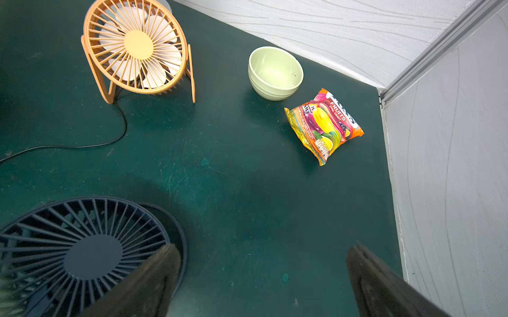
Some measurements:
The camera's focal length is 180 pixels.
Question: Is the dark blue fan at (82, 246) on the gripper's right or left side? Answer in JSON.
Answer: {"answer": "left"}

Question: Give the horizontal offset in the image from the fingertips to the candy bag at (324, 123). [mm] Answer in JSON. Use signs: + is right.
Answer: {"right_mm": 128}

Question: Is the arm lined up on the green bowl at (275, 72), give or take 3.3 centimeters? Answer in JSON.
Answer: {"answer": false}

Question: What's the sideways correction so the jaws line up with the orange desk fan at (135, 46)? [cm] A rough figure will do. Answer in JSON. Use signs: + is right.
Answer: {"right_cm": -19}

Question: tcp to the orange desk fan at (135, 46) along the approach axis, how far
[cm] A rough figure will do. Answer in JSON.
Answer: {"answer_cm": 25}

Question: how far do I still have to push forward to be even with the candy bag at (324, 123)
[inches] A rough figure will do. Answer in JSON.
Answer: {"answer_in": 11}

